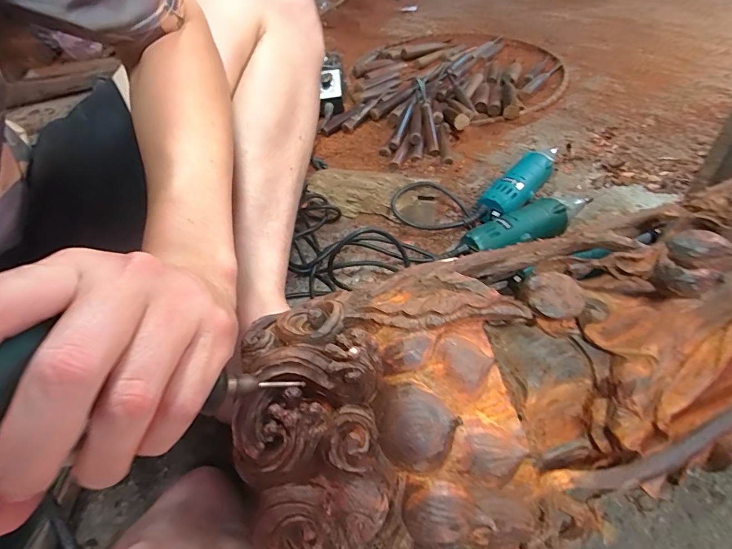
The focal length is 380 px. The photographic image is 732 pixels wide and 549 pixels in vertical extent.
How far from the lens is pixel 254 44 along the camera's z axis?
380 millimetres

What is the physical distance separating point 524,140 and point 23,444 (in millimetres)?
797

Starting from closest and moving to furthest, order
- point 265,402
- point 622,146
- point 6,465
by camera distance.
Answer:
point 6,465, point 265,402, point 622,146

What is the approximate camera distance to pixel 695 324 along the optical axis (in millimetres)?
232

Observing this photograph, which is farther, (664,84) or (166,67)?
(664,84)

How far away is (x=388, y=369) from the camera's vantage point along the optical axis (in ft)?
0.680

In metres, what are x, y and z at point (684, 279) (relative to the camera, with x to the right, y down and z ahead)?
(0.173, 0.003, 0.208)

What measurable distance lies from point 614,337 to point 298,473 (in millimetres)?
202

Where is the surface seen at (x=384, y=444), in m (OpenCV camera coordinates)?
(0.009, 0.086, 0.194)

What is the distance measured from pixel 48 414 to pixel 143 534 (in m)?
0.220

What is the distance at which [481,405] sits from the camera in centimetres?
19.9

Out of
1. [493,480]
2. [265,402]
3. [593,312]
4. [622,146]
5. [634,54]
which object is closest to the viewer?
[493,480]

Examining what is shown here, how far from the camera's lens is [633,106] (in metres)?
0.788

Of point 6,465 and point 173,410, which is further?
point 173,410

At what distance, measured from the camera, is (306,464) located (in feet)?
0.643

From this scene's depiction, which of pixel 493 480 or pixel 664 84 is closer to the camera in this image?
pixel 493 480

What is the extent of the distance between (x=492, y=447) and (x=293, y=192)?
31.2 cm

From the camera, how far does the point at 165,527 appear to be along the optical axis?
10.63 inches

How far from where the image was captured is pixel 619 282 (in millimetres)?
260

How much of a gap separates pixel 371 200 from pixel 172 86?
368mm

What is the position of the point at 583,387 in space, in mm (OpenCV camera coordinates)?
(138, 72, 244)

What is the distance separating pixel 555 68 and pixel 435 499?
0.982 metres

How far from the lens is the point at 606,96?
82.4 centimetres
